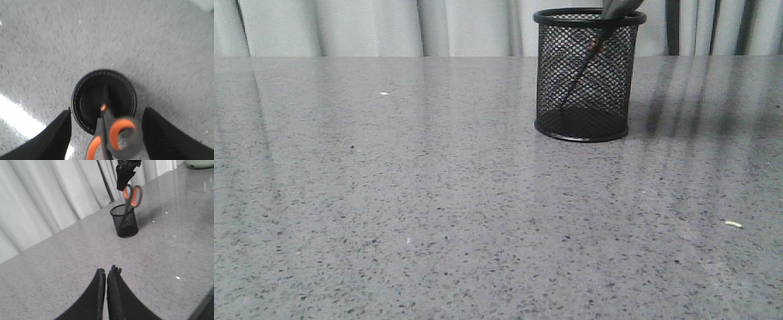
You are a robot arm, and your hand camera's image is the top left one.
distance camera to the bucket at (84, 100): 9.2 inches
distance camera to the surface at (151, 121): 3.8 inches
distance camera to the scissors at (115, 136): 5.5 inches
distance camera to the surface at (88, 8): 13.8 inches
